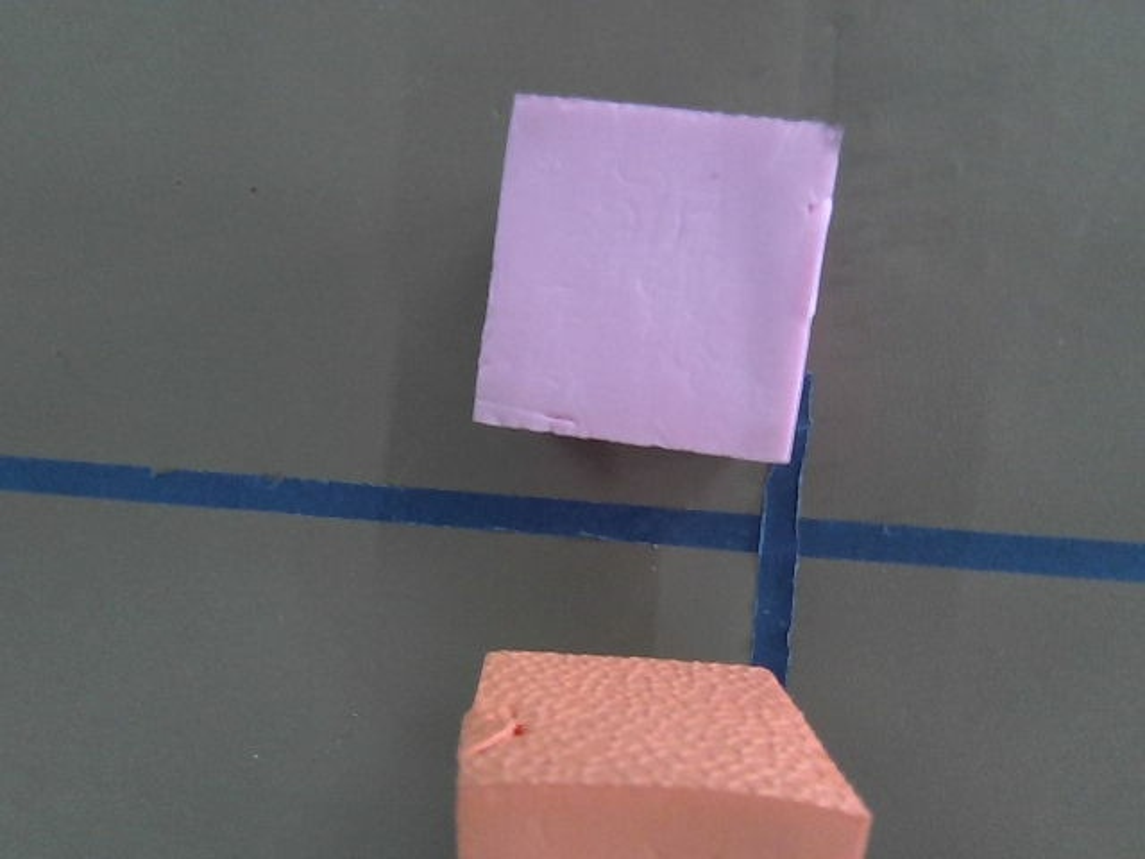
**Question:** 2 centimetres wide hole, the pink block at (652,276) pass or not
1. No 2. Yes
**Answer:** 1

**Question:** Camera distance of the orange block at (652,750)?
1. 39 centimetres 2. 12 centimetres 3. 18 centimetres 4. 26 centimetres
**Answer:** 2

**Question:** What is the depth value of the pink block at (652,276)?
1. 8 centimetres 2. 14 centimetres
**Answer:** 2

